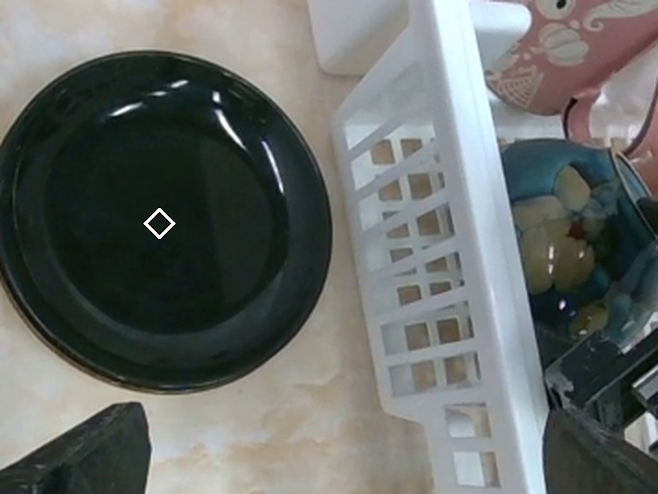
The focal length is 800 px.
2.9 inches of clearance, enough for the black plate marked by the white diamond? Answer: no
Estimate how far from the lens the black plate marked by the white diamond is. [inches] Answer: 14.1
